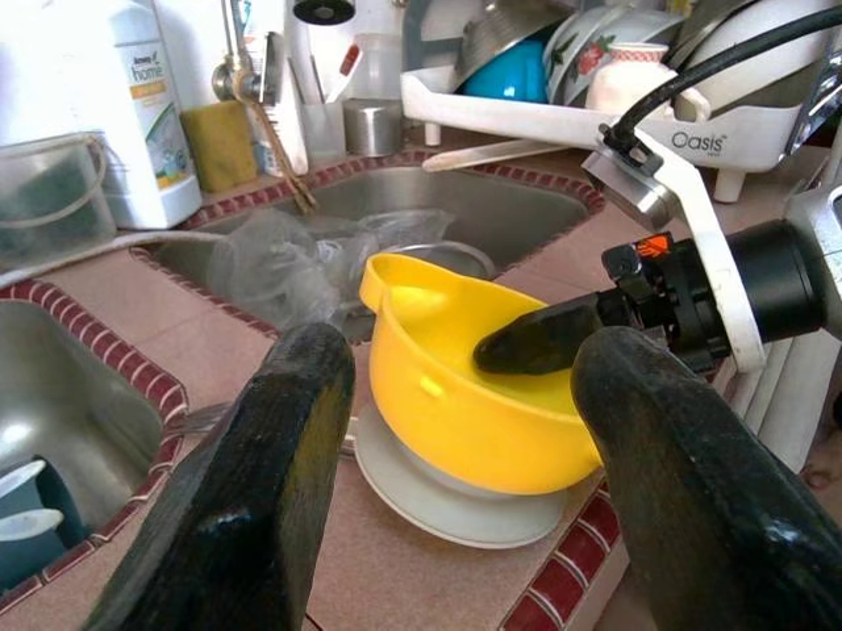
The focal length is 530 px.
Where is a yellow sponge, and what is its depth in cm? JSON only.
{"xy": [217, 130], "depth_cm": 58.5}
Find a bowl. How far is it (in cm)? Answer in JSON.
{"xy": [501, 433], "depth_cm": 18.0}
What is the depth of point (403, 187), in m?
0.714
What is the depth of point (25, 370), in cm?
43.6
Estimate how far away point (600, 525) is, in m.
0.221
